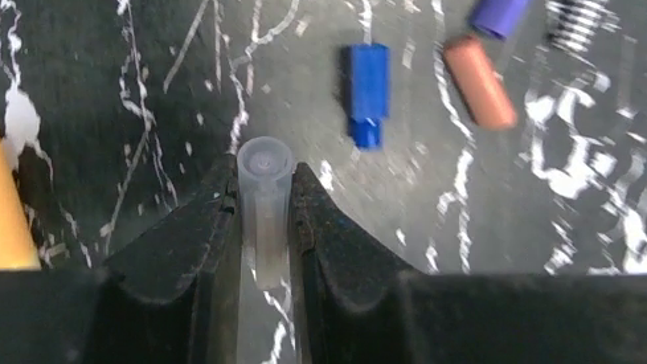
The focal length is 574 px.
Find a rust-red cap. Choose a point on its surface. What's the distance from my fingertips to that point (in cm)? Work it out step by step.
Where the fingertips would meet: pixel (265, 173), depth ≈ 14.9 cm
Rust-red cap: pixel (479, 82), depth ≈ 18.4 cm
Forward = object depth - fingertip depth = 18.4 - 14.9 = 3.5 cm
Right of the fingertips ≈ 6.9 cm
Down from the fingertips ≈ -2.5 cm
Straight-line distance = √(forward² + right² + down²) = √(3.5² + 6.9² + (-2.5)²) = 8.1 cm
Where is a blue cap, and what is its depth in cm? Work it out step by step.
Location: (368, 93)
Edges: (368, 44), (368, 148)
Apparent size = 148 - 44 = 104 px
Actual size ≈ 3.4 cm
Depth = focal length · actual size / apparent size = 574 · 3.4 / 104 = 18.8 cm
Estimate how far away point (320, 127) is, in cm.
19.1
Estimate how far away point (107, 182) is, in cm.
18.6
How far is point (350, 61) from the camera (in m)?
0.19
